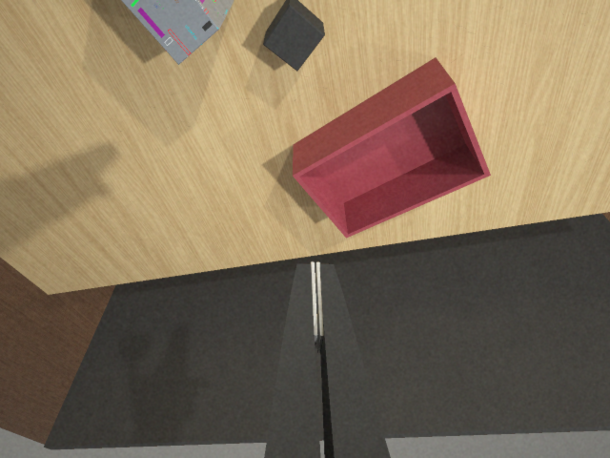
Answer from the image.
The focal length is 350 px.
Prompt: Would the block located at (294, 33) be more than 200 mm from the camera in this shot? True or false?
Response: True

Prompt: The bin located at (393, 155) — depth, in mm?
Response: 456 mm

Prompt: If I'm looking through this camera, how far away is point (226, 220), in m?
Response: 0.538 m

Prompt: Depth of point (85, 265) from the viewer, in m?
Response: 0.613 m

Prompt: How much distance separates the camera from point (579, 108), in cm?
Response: 42.1 cm

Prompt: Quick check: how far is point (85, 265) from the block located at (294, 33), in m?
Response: 0.545 m

